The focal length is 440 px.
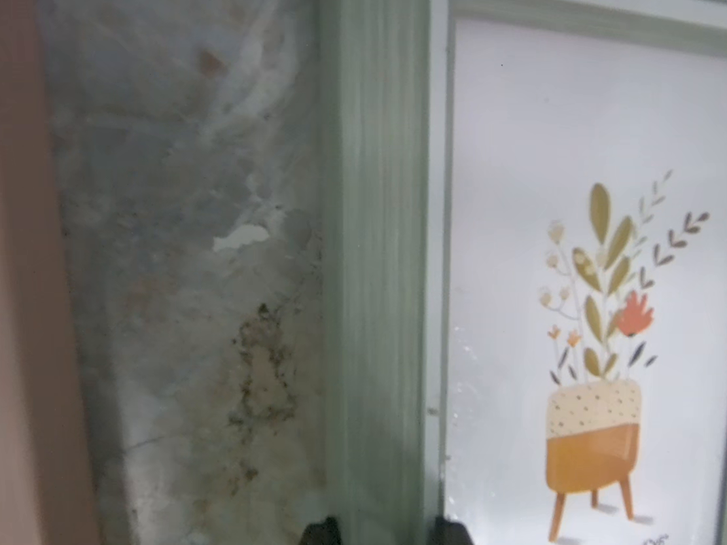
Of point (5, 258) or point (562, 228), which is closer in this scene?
point (5, 258)

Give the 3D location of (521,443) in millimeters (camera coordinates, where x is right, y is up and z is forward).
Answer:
(38, -39, 103)

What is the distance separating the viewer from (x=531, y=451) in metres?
0.104

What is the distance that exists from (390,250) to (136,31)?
0.062 meters

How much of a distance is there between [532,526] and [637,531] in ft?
0.110

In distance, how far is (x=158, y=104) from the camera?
89 mm

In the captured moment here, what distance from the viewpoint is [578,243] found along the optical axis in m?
0.101

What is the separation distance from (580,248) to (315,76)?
7.0 centimetres

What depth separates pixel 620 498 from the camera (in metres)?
0.112

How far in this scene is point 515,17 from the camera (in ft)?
0.298

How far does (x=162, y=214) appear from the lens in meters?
0.091

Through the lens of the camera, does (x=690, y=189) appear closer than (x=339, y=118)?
No

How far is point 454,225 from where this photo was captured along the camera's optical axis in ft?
0.312

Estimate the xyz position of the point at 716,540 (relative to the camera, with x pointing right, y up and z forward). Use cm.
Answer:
(10.4, -7.4, 12.2)

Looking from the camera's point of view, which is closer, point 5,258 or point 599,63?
point 5,258

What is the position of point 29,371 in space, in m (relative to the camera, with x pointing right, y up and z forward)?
(-0.057, -0.016, 0.078)

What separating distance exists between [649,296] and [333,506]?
8.9cm

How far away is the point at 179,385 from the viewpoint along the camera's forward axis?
9.4cm

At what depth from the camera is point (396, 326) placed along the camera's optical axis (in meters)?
0.084

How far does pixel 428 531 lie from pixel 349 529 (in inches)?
0.66

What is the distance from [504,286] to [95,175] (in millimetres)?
87
